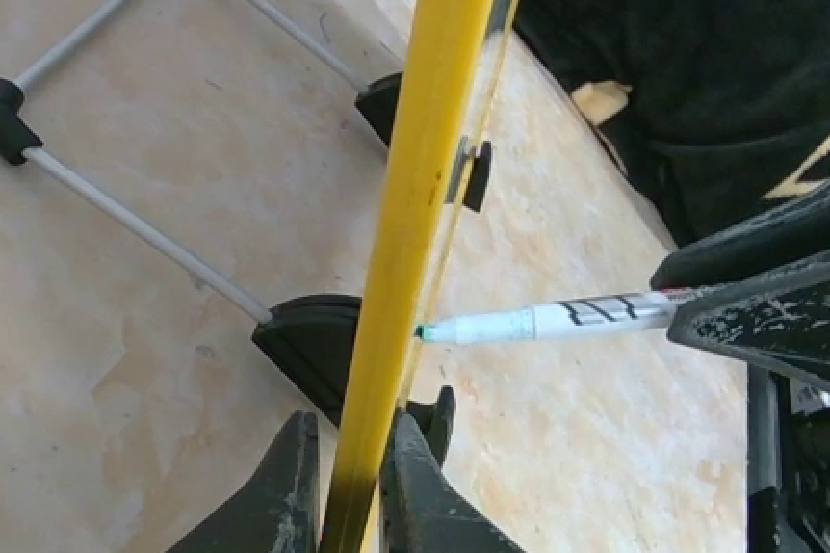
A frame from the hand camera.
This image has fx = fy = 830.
* **the white marker at (626,311) distance along gripper axis:** 60 mm
* **sideways alignment to the white marker at (626,311):** 72 mm right
